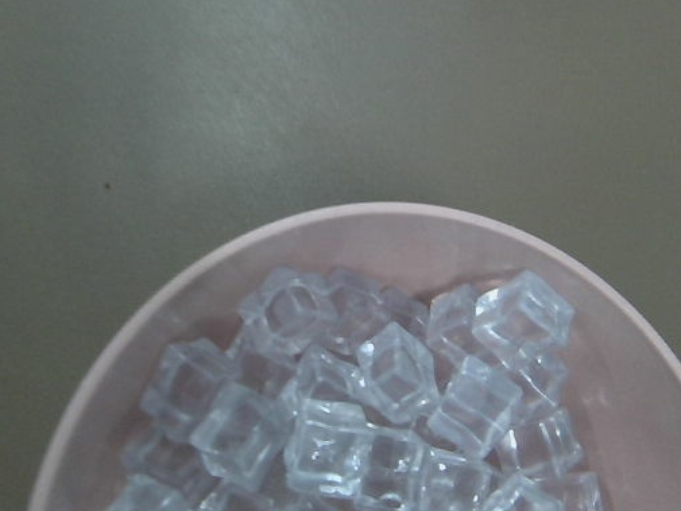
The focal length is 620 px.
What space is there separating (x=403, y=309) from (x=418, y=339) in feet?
0.04

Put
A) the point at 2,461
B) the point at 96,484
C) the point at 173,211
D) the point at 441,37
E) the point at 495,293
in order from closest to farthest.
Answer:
the point at 96,484 → the point at 495,293 → the point at 2,461 → the point at 173,211 → the point at 441,37

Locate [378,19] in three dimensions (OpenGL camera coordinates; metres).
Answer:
(0.019, 0.121, -0.320)

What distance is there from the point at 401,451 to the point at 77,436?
0.10 metres

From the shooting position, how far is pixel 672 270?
1.049 feet

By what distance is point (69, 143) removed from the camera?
273 mm

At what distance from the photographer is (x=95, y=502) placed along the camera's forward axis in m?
0.18

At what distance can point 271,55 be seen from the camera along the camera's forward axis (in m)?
0.30

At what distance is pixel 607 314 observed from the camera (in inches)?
7.88

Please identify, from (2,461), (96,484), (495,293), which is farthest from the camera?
(2,461)

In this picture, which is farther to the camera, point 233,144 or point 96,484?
point 233,144

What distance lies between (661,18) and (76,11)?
316mm

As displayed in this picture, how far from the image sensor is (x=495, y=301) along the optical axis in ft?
0.69

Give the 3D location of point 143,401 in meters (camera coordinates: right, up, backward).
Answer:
(-0.062, -0.046, -0.196)

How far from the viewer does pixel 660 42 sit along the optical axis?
1.161 ft

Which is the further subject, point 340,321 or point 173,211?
point 173,211

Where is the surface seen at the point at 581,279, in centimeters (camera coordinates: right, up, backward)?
(7.5, -0.8, -19.7)

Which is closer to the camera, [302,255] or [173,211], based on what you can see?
[302,255]

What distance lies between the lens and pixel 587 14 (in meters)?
0.35

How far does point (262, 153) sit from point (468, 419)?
0.15 m

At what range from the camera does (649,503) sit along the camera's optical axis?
0.685 ft

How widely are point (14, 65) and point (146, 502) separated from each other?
0.666 feet

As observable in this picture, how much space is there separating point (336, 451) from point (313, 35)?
0.20 m
